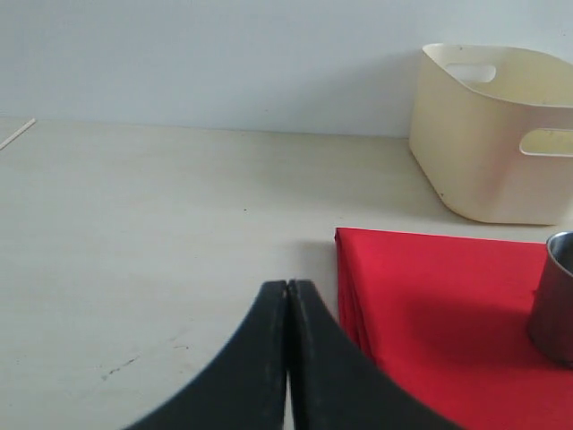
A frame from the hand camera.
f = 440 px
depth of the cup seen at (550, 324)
Depth: 0.303 m.
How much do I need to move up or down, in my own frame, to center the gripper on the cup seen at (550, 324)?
Moving 0.117 m down aligns it.
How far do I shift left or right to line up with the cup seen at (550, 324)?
0.179 m right.
